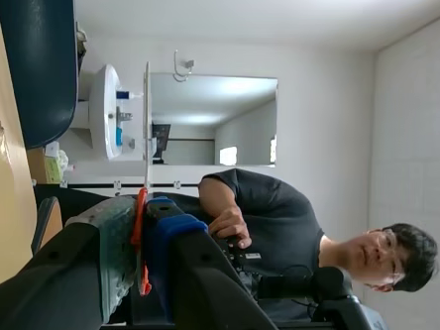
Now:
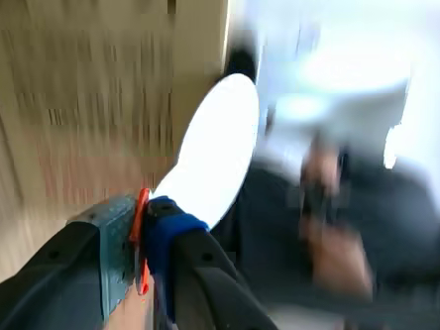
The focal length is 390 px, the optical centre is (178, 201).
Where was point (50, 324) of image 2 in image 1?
on the gripper
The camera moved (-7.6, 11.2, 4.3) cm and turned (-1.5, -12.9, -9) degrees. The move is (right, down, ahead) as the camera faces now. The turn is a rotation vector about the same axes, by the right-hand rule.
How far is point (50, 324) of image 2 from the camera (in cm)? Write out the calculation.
Match in image 1: it moves with the camera, so can't triangulate
Estimated depth ≈ 6.8 cm
